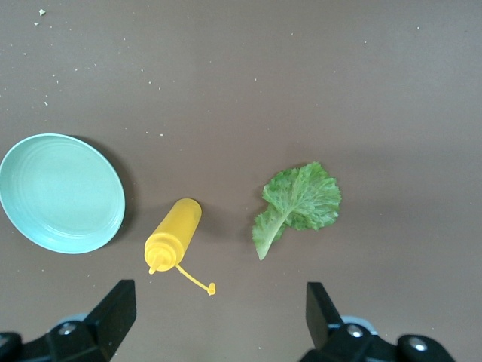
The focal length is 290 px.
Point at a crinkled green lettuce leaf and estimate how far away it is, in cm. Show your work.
Position in the image: (300, 203)
Edges: (253, 225), (336, 182)
Span in the image = √((336 − 253)² + (225 − 182)²) = 93 px
Real span ≈ 14.7 cm
Depth = focal length × real span / span in the image = 290 × 14.7 / 93 = 45.8 cm
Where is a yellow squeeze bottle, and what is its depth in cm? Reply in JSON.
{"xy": [174, 243], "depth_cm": 34.0}
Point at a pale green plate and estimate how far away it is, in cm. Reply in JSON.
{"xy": [60, 192], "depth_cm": 47.3}
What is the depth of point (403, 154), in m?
0.446
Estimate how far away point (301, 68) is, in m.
0.415
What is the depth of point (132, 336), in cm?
55.8
